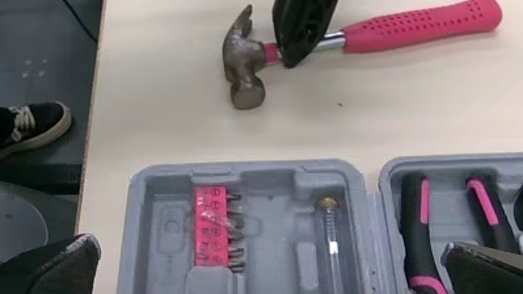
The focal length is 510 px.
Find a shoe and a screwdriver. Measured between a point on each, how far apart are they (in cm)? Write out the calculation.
Shoe: at (41, 124), depth: about 107.7 cm
Screwdriver: at (329, 215), depth: about 25.1 cm
Offset in the image plane: about 49.9 cm
Depth offset = 107.7 - 25.1 = 82.6 cm
Straight-line distance = sqrt(offset in the image plane^2 + depth offset^2) = sqrt(49.9^2 + 82.6^2) = 96.5 cm
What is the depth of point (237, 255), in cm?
24.7
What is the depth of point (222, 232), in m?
0.248
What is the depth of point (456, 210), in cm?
26.1
